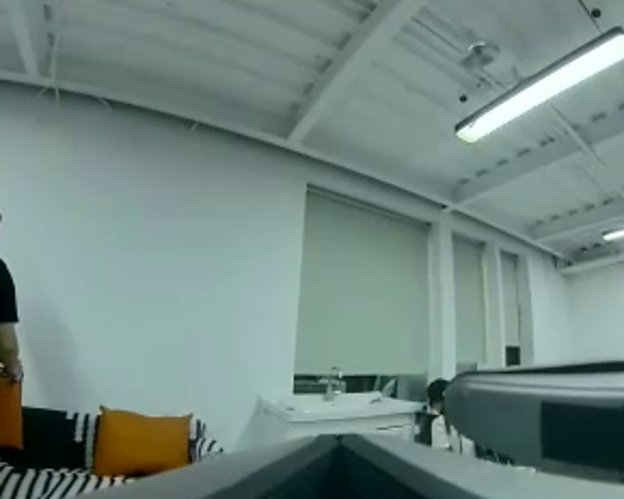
From the viewpoint of this photo, the orange sofa seen at [137, 439] is 1.41 m away.
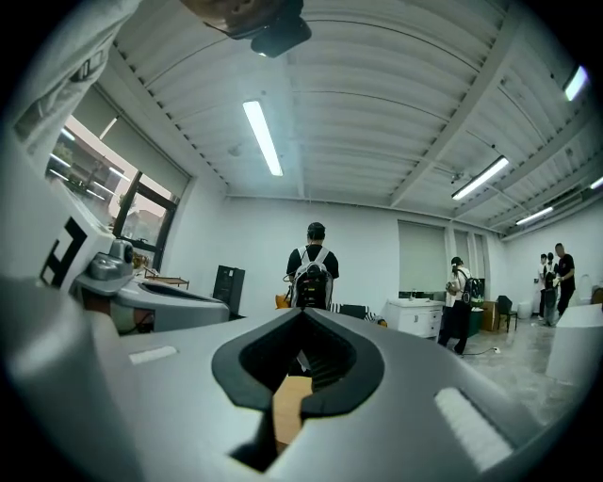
From the viewpoint of this photo, the point at [336, 207] is 2.88 m away.
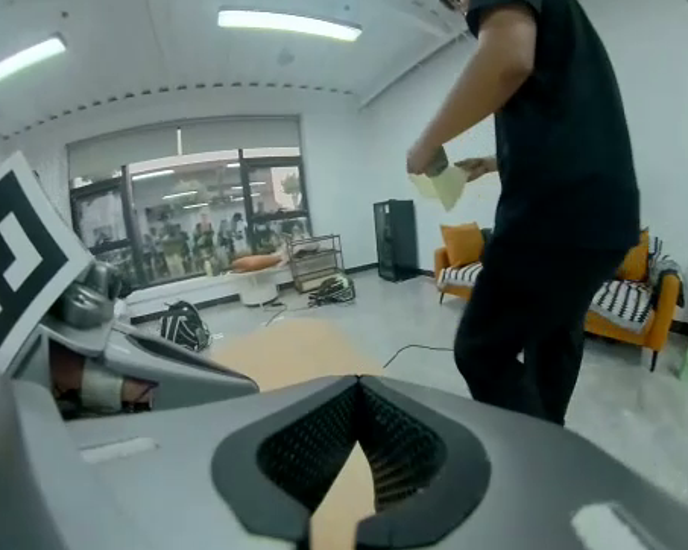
From the viewpoint of this photo, the point at [433, 214] is 2.52 m away.
